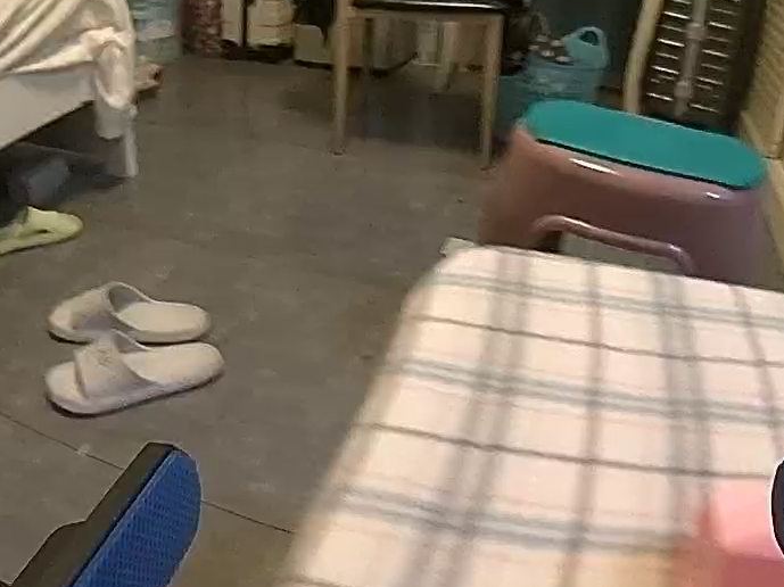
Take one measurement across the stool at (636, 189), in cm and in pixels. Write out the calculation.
Real span ~ 32.9 cm
Opposite edges: (498, 167), (764, 210)
Span in the image = sqrt((764 - 498)**2 + (210 - 167)**2) = 269 px
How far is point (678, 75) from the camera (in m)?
2.29
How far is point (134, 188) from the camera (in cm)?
161.5
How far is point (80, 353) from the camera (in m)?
0.97
